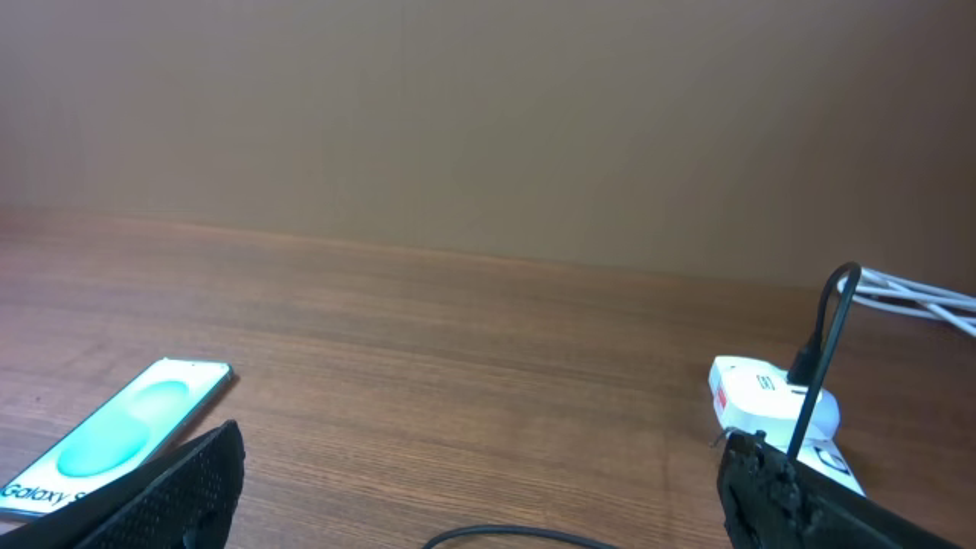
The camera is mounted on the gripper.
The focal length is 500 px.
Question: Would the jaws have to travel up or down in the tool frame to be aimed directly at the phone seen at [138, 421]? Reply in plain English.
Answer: In the gripper's own frame, pointing straight at the phone seen at [138, 421] requires the gripper to move down.

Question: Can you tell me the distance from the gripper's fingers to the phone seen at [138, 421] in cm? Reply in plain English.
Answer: Right now, the phone seen at [138, 421] is 35.2 centimeters from the gripper tips.

